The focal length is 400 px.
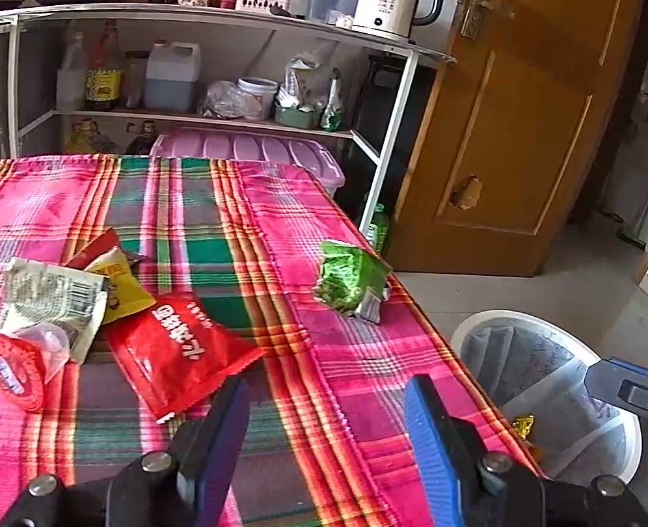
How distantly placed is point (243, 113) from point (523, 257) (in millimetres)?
1203

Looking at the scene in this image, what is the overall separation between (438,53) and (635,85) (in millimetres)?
2470

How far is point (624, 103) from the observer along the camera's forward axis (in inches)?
84.17

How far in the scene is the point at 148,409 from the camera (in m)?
0.189

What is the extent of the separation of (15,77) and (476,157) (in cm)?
134.6

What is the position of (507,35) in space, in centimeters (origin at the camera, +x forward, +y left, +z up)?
(95.9, -54.2, 68.3)

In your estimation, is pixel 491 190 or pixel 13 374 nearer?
pixel 13 374

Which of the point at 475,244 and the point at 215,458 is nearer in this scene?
the point at 215,458

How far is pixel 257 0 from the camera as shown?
88.9cm

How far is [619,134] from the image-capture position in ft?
7.491

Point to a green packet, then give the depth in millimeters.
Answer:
(351, 280), 298 millimeters

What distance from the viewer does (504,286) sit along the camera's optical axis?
58.42 inches

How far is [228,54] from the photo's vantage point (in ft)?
3.878

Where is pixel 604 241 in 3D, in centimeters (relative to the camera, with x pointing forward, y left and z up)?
(248.5, -211.6, 18.9)

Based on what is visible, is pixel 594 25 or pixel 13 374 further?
pixel 594 25

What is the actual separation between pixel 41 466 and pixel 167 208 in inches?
10.89

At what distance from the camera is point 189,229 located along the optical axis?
34.5 centimetres

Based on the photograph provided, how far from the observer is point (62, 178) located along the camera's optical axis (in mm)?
381
